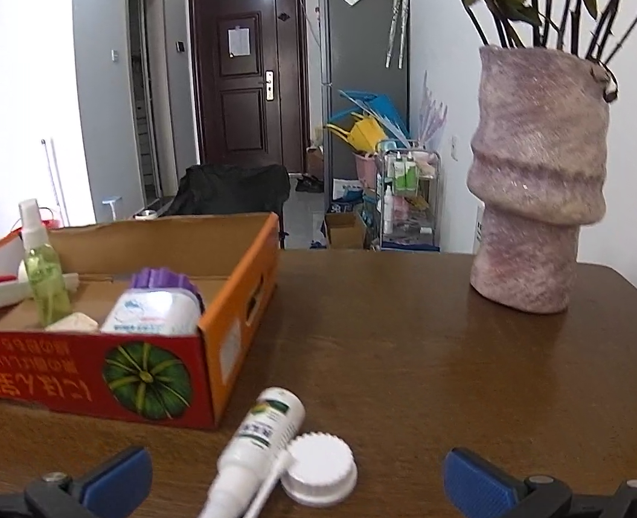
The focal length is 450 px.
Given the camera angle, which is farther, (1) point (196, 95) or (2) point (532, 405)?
(1) point (196, 95)

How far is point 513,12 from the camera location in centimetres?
29.6

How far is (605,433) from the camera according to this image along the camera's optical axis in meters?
0.239

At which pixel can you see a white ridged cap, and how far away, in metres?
(320, 467), 0.207 metres

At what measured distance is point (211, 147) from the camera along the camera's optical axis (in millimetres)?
4651

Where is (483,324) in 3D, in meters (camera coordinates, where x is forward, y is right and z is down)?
(0.375, 0.146, 0.053)

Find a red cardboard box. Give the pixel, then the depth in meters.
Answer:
(57,376), 0.246 meters

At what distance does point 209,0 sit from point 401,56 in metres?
2.551

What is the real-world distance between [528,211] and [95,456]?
14.65 inches

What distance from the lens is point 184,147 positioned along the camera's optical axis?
14.111 ft

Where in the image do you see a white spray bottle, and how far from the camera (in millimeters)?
(259, 451), 206 millimeters

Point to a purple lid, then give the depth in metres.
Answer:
[166, 280], 0.318 metres

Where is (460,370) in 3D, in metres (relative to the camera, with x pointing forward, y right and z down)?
(0.310, 0.105, 0.079)

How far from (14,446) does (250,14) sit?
4.746 metres

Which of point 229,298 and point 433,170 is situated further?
point 433,170

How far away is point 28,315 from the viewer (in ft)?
1.305

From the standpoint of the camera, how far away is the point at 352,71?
275.2 cm

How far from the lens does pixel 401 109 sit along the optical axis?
2813 mm

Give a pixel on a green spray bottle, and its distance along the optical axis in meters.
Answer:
[41,268], 0.329 meters

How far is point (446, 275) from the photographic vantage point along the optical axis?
47.0 cm

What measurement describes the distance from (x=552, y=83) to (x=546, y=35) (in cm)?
4.4

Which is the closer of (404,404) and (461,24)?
(404,404)
